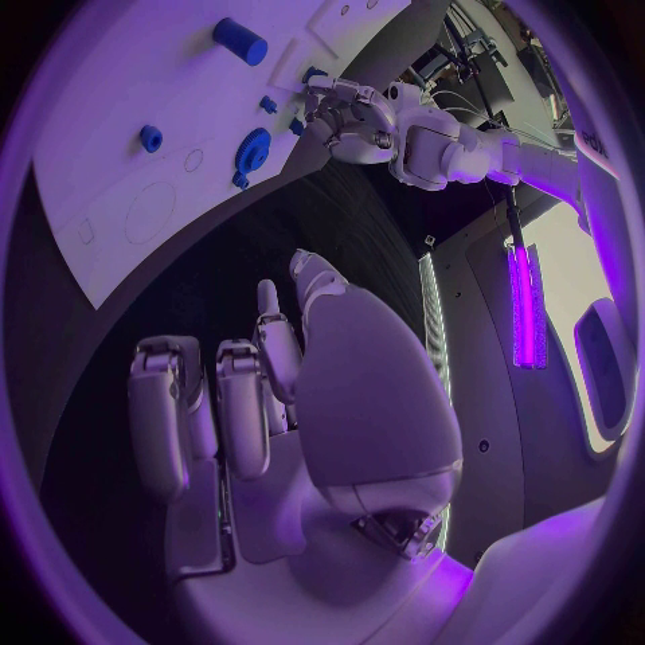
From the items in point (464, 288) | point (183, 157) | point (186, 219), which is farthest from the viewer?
point (464, 288)

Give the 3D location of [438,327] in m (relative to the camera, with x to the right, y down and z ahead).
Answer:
(1.271, 0.037, 1.664)

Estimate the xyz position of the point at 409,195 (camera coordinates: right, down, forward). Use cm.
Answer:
(137.1, -154.6, 227.9)

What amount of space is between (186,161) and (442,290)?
2396mm

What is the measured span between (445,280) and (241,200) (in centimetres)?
236.9

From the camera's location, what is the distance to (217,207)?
26.6 centimetres

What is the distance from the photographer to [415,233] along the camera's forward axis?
2.518 m

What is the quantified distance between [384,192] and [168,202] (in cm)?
302.0

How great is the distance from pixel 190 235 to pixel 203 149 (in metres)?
0.148

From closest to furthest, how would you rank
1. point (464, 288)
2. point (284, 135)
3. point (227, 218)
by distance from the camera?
point (284, 135) → point (227, 218) → point (464, 288)

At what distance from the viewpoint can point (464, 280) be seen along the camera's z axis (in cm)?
164.6

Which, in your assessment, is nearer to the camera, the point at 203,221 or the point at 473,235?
the point at 203,221

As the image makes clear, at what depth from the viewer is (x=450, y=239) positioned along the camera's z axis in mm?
2172

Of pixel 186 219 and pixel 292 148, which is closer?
pixel 186 219

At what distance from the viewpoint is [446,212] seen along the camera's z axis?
2.103 m

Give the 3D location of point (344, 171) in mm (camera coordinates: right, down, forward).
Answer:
(313, -1461, 1871)

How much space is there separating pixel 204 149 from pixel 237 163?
0.225 ft

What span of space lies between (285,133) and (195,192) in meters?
0.181

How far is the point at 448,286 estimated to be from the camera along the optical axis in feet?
5.993

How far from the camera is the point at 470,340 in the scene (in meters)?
1.278

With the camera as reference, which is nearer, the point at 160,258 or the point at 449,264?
the point at 160,258

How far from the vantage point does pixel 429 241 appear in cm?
247.3

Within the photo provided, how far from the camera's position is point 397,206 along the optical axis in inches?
96.70
